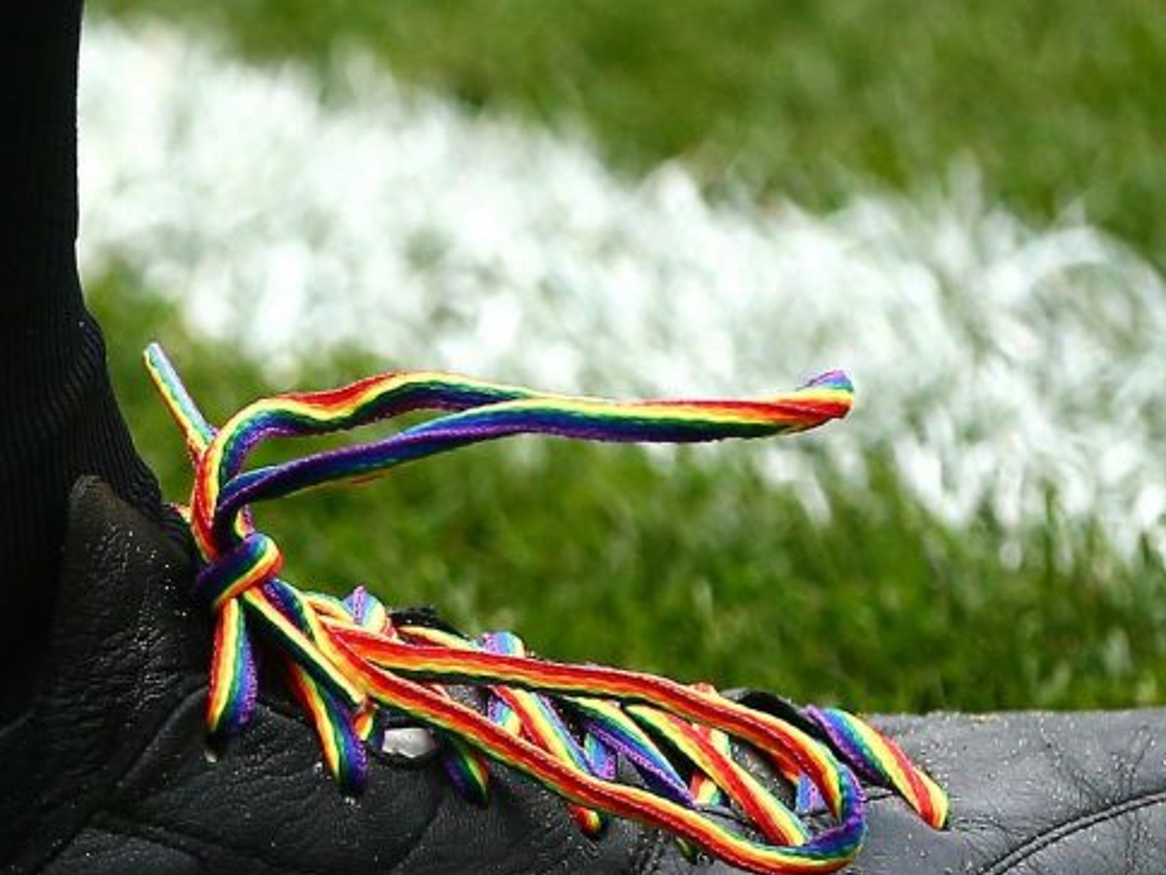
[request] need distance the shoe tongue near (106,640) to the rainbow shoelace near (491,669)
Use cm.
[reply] 5.8 centimeters.
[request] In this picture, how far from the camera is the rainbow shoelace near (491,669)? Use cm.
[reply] 57.0 centimeters.
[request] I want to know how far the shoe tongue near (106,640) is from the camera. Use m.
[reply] 0.545 meters.
